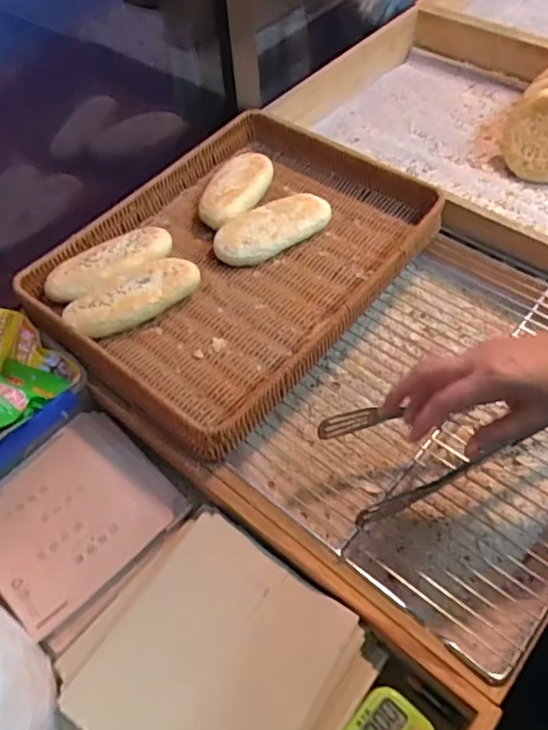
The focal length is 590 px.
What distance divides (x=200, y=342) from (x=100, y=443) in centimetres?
14.5

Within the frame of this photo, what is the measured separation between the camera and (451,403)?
427 mm

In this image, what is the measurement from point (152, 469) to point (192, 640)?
0.17 m

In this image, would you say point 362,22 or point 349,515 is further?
point 362,22

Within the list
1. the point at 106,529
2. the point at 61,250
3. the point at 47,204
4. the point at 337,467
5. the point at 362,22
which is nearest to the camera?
the point at 106,529

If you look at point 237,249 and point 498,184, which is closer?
point 237,249

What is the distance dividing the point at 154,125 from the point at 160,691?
683 mm

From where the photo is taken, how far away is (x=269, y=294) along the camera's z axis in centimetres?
66.0

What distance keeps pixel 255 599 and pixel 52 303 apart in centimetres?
38.8

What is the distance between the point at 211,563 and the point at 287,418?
166mm

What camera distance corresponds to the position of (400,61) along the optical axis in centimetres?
100.8

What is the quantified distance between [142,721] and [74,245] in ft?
1.60

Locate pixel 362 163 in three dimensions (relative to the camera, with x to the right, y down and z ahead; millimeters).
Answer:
(108, -245, 715)

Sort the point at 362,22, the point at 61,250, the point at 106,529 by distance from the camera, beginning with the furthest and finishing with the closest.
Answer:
the point at 362,22, the point at 61,250, the point at 106,529

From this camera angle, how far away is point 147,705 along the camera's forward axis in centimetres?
44.8

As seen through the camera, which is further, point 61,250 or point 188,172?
point 188,172

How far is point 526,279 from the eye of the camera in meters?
0.66

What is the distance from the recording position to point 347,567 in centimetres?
48.6

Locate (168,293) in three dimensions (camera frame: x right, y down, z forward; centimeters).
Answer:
(-11.4, -7.7, 63.2)

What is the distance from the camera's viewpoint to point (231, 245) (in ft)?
2.19

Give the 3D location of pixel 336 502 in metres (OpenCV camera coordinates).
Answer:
(0.059, 0.132, 0.560)

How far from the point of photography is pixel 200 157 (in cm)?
77.8

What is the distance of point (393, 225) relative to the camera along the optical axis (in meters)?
0.71
